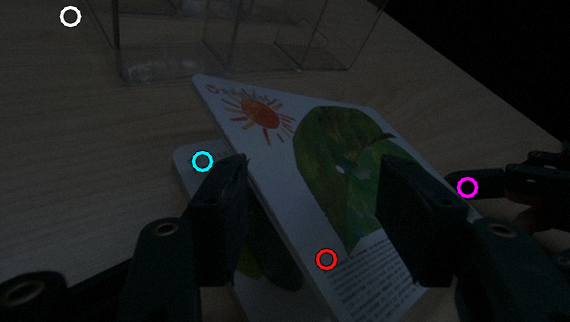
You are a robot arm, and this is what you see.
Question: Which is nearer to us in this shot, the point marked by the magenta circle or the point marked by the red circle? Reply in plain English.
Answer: Closer: the point marked by the red circle

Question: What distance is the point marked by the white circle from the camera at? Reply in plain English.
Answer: 0.228 m.

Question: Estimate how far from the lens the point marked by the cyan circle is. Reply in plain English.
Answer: About 0.173 m from the camera.

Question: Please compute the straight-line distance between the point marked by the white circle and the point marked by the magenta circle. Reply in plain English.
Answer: Just about 0.337 m.

